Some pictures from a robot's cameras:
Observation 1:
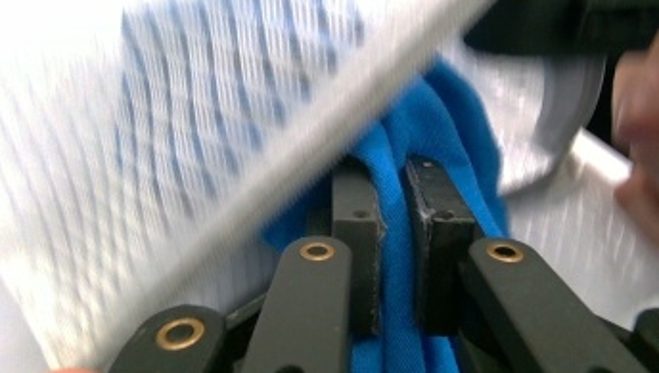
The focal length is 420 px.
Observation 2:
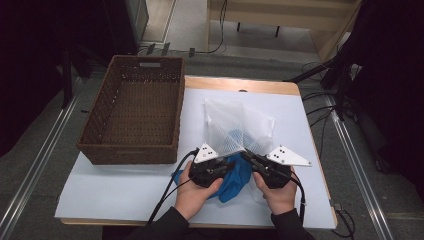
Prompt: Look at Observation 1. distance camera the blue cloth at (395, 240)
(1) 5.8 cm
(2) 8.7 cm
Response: 2

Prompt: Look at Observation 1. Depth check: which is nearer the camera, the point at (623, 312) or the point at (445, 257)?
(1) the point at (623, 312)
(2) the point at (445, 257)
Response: 2

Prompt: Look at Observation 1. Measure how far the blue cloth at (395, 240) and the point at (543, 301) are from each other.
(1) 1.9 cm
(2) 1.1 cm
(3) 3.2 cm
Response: 3

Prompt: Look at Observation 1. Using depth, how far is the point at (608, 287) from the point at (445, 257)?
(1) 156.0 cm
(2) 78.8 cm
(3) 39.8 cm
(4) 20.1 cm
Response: 4

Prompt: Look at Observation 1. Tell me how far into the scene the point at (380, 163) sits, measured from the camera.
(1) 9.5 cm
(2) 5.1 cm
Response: 1

